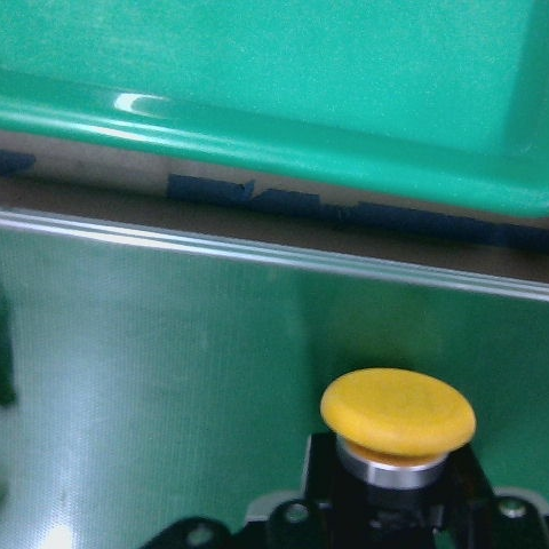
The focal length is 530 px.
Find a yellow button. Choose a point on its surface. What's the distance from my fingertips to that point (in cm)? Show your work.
Where the fingertips would meet: pixel (387, 470), depth ≈ 16.0 cm
Yellow button: pixel (392, 412), depth ≈ 13.5 cm
Ahead = object depth − fingertip depth = 13.5 − 16.0 = -2.5 cm
Right of the fingertips ≈ 0.0 cm
Down from the fingertips ≈ -2.4 cm
Straight-line distance = √(ahead² + right² + down²) = √((-2.5)² + 0.0² + (-2.4)²) = 3.5 cm
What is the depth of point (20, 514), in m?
0.162
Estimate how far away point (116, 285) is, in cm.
14.7
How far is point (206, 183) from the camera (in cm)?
20.7
